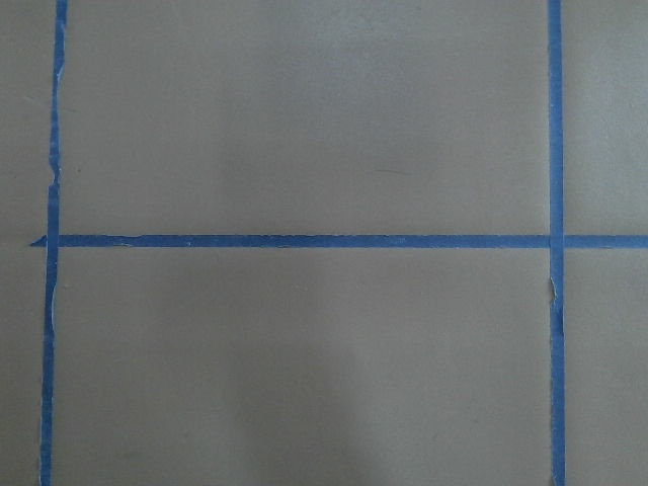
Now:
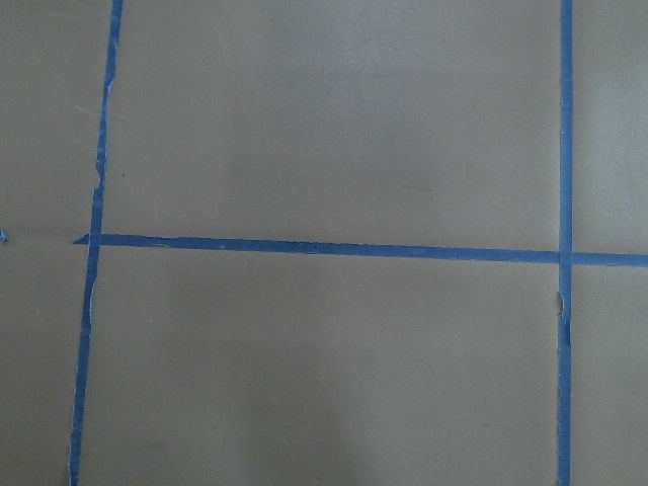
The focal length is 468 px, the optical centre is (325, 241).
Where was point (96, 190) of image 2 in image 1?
[51, 188]
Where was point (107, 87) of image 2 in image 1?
[57, 75]
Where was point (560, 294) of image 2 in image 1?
[551, 280]
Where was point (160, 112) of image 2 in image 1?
[115, 100]
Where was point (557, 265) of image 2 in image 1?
[548, 250]
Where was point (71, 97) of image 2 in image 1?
[18, 88]
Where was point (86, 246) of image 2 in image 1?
[44, 248]
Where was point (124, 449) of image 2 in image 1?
[96, 460]
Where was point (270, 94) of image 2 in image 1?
[233, 75]
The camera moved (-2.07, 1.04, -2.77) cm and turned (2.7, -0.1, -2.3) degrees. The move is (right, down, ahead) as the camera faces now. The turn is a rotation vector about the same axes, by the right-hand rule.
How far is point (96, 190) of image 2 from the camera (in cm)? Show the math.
Same point in image 1: (51, 188)
Lens distortion: small
Without the rotation = (51, 188) rotated by (-2.7, 0.1, 2.3) degrees = (55, 199)
Shift in x = 55 - 96 = -41 px
Pixels from centre = 55 - 325 = -270 px
Depth = (focal length * move right - pixels from centre * move ahead) / shift = (468 * (-2.07) - (-270) * (-2.77)) / (-41) = (-968.76 - 747.9) / (-41) = -1716.66 / (-41) = 41.9 cm
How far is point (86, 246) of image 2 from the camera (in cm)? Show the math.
Same point in image 1: (44, 248)
Lens distortion: small
Without the rotation = (44, 248) rotated by (-2.7, 0.1, 2.3) degrees = (44, 259)
Shift in x = 44 - 86 = -42 px
Pixels from centre = 44 - 325 = -281 px
Depth = (focal length * move right - pixels from centre * move ahead) / shift = (468 * (-2.07) - (-281) * (-2.77)) / (-42) = (-968.76 - 778.37) / (-42) = -1747.13 / (-42) = 41.6 cm
